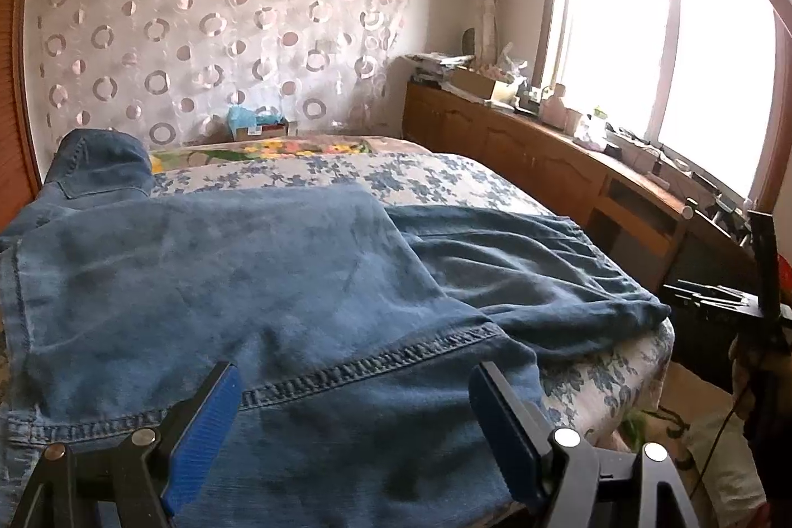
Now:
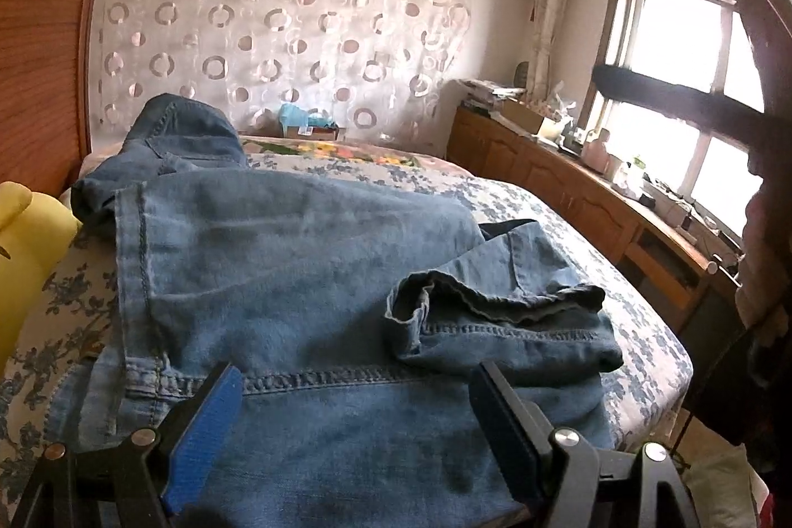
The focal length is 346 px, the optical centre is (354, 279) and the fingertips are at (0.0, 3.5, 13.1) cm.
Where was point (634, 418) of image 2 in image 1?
[596, 411]
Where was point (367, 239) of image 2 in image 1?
[224, 253]
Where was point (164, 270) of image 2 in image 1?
[41, 322]
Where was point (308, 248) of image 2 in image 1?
[167, 275]
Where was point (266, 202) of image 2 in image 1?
[126, 236]
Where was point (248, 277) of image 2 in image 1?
[104, 319]
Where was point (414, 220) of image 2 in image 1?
[290, 220]
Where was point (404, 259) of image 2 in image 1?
[281, 265]
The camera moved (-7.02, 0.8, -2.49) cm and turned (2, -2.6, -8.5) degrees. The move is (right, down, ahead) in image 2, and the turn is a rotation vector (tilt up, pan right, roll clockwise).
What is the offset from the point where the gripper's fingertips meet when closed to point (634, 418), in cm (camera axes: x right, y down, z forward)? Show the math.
In image 1: (596, 411)
Lens distortion: too large to triangulate
Estimated depth ≈ 20.2 cm
Right of the camera ≈ 23.6 cm
Down from the camera ≈ 11.7 cm
From the fingertips = (right, down, depth) − fingertips = (23.6, 11.7, 20.2) − (0.0, 3.5, 13.1) = (23.6, 8.2, 7.1) cm
Between the fingers? no
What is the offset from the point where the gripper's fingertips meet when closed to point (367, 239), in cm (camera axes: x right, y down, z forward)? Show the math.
In image 1: (224, 253)
Lens distortion: small
With the camera's turn undone = (224, 253) rotated by (-2, 2.6, 8.5) degrees = (246, 248)
Parallax in x = 246 − 367 = -121 px
Pixels from centre = 246 − 354 = -108 px
Depth = (focal length × move right − pixels from centre × move ahead) ÷ parallax = (346 × (-7.02) − (-108) × (-2.49)) ÷ (-121) = (-2428.92 − 268.92) ÷ (-121) = -2697.84 ÷ (-121) = 22.3 cm
Right of the camera = (x − centre x) × depth ÷ focal length = (367 − 354) × 22.3 ÷ 346 = 0.8 cm
Down from the camera = (y − centre y) × depth ÷ focal length = (239 − 279) × 22.3 ÷ 346 = -2.6 cm
From the fingertips = (right, down, depth) − fingertips = (0.8, -2.6, 22.3) − (0.0, 3.5, 13.1) = (0.8, -6.1, 9.2) cm
Between the fingers? no
